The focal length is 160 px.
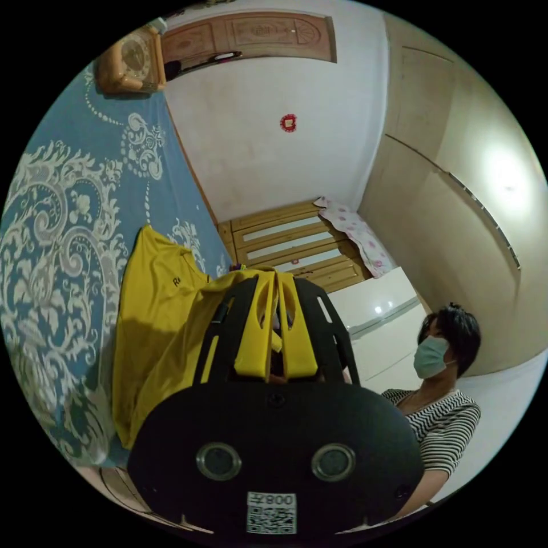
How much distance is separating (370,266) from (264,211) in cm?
284.5

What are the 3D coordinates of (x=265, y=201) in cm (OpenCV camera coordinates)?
(-27.8, -189.0, 366.2)

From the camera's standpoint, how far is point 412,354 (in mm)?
2062

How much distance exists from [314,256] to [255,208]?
191.1cm

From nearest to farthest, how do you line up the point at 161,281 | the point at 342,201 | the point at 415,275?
the point at 161,281 < the point at 415,275 < the point at 342,201

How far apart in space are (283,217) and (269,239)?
0.712 meters

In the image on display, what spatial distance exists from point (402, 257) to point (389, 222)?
939mm

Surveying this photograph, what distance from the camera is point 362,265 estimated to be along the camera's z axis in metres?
3.080

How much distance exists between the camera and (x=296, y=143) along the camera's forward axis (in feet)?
8.179

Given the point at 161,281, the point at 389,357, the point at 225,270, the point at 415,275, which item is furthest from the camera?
the point at 415,275

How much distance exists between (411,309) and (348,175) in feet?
11.319

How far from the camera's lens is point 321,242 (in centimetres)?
343.4

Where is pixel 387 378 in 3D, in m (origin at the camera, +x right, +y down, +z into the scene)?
(1.824, 1.633, 1.982)

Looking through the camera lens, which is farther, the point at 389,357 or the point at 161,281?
the point at 389,357

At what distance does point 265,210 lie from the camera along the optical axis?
3904mm

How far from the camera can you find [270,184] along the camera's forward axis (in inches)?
127.99

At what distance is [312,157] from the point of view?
2.835 meters

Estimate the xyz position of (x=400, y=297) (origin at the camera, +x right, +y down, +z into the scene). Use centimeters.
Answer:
(239.0, 34.4, 256.6)

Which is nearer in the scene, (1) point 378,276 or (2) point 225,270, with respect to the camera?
(2) point 225,270

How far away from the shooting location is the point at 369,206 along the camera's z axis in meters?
3.895

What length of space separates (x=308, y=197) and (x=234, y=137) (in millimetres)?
2331

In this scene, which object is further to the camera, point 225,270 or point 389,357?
point 389,357

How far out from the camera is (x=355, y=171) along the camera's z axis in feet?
10.743
